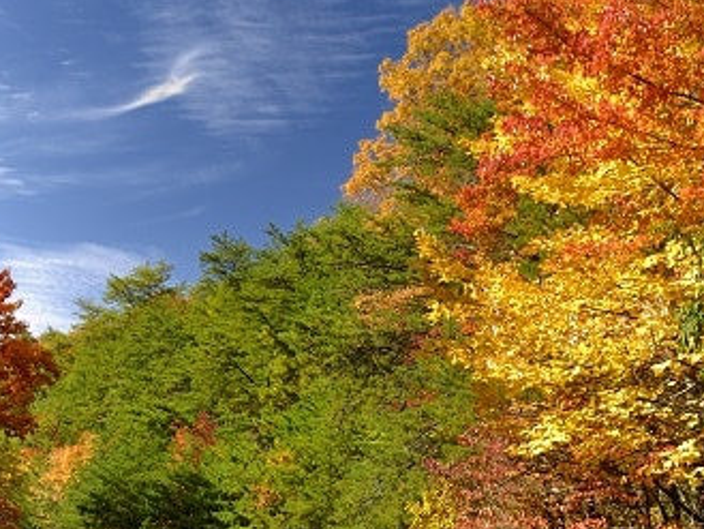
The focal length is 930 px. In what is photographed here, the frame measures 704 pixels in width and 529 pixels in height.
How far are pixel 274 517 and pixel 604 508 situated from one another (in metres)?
19.6

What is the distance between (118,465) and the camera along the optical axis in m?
48.8

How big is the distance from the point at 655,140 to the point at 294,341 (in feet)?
110

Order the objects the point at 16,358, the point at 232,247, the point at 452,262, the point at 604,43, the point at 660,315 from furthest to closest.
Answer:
1. the point at 232,247
2. the point at 16,358
3. the point at 452,262
4. the point at 660,315
5. the point at 604,43

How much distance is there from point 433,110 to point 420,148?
1041mm

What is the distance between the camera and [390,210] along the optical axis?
2976 centimetres

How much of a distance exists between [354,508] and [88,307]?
49.5 meters

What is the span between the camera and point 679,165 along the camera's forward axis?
966cm

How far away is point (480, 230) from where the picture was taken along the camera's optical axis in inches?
769

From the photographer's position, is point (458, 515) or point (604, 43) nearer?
point (604, 43)

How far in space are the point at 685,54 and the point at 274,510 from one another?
30.2 meters

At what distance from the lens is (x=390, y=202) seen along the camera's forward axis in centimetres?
2950

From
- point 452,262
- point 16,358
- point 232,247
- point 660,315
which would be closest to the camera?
point 660,315

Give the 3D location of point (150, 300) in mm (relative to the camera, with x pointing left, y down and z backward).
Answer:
(14306, 2613, -65446)

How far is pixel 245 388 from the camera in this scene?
46730 millimetres

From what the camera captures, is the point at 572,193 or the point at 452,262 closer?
the point at 572,193

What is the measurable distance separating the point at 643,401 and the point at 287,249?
34710 mm

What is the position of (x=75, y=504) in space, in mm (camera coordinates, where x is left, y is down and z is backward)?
(15246, 13228, -49929)

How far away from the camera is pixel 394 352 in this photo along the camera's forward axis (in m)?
27.2

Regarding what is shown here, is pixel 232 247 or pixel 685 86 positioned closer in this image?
pixel 685 86

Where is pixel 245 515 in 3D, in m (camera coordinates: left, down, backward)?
(4.40, 10.29, -37.47)

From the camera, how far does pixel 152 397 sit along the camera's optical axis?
53.4 meters

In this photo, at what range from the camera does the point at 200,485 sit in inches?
1688
